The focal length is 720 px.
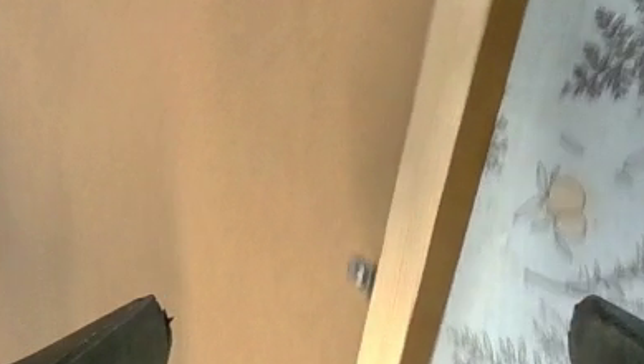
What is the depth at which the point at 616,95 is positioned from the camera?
0.17 meters

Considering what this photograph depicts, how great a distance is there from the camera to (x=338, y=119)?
0.22 m

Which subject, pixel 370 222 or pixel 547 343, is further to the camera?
pixel 370 222

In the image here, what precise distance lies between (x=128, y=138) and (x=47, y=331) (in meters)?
0.13

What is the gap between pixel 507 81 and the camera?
18.9 centimetres

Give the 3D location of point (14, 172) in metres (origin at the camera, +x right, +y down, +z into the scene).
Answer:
(-0.150, -0.004, 0.362)

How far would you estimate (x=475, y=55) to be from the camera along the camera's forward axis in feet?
0.59

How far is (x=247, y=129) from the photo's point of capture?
9.90 inches

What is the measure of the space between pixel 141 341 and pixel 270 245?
0.12 metres

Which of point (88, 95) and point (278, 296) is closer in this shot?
point (278, 296)

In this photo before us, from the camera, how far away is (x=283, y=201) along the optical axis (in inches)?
9.68

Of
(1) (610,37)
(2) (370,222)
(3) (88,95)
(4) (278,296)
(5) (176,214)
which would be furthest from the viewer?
(3) (88,95)

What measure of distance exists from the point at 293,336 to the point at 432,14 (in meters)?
0.12

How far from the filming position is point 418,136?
7.77 inches

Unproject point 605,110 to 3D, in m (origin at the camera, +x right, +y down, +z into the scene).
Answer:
(0.070, -0.018, 0.174)

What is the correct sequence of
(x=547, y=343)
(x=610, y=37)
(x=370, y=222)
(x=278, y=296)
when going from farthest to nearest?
(x=278, y=296) > (x=370, y=222) > (x=547, y=343) > (x=610, y=37)

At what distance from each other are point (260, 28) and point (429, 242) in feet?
0.31

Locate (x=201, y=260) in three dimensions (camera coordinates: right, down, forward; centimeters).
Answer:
(-4.6, 3.1, 28.0)

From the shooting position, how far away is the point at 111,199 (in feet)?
1.02

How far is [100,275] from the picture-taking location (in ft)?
1.07

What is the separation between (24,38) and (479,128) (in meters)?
0.23

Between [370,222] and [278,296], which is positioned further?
[278,296]

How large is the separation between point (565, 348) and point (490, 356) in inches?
0.95
